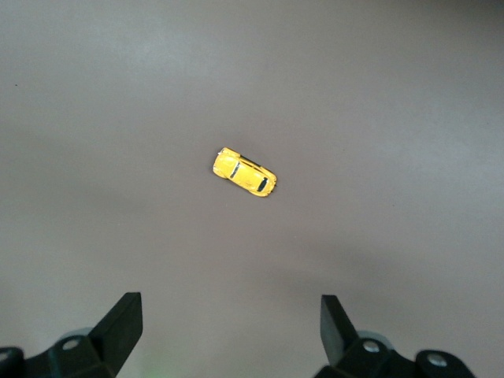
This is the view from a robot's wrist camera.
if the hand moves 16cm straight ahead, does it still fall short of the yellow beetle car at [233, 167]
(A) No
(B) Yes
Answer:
(B) Yes
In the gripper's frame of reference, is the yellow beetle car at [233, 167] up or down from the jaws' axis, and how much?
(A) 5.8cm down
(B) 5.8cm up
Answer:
(B) 5.8cm up
